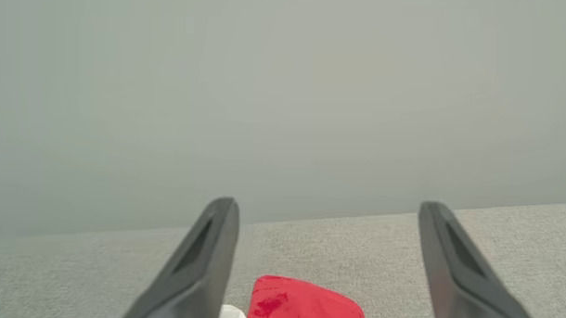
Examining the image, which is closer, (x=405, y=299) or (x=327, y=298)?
(x=327, y=298)

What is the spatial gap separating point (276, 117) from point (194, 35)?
0.487 ft

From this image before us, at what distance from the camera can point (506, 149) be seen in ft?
1.955

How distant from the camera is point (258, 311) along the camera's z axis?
295mm

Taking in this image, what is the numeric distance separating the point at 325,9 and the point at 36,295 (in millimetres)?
426

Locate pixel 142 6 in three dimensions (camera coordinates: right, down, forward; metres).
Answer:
(-0.176, -0.193, 0.589)

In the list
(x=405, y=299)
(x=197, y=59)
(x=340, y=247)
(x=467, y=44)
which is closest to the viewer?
(x=405, y=299)

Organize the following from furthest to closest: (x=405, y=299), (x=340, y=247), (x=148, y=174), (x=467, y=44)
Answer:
(x=148, y=174) > (x=467, y=44) > (x=340, y=247) > (x=405, y=299)

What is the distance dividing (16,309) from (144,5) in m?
0.388

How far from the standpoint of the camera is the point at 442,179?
0.625 metres

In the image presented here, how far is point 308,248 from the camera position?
408mm

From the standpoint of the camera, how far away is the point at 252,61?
0.596m

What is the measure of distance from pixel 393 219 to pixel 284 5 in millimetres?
292

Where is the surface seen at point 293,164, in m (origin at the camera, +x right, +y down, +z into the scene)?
(0.015, 0.008, 0.647)

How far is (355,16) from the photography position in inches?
21.88

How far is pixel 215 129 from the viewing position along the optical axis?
25.31 inches

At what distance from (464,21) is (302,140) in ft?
0.834

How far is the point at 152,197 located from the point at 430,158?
0.412m

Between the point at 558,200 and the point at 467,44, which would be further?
the point at 558,200

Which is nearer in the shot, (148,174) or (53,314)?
(53,314)

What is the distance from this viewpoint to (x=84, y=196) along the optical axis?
2.366ft

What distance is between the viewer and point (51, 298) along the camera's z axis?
0.368 metres

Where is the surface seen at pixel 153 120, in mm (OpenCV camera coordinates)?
(-180, -54, 651)
